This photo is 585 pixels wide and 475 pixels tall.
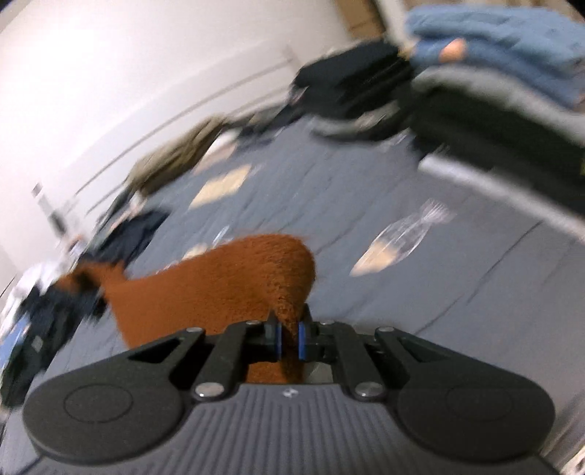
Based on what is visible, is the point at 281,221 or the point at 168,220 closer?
the point at 281,221

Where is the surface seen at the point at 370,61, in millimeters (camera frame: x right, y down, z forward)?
(172, -391, 464)

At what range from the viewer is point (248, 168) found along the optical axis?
0.817 meters

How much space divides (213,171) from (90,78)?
1271mm

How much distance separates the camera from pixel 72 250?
1468mm

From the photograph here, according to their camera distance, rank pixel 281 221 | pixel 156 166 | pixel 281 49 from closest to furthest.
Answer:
pixel 281 221 < pixel 156 166 < pixel 281 49

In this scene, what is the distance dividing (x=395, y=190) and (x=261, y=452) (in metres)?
0.388

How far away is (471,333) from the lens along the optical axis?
6.79 inches

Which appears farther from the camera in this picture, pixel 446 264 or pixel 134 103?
pixel 134 103

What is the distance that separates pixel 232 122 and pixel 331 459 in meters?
1.607

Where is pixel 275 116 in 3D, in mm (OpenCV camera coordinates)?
(-79, -720, 1392)

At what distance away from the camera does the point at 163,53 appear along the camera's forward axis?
1.243m

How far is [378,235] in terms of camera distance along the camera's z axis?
1.039ft

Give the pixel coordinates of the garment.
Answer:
[219, 288]

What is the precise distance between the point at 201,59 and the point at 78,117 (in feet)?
2.951

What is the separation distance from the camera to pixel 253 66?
1423 millimetres

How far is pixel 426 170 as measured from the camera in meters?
0.380

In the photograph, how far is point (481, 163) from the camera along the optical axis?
10.61 inches
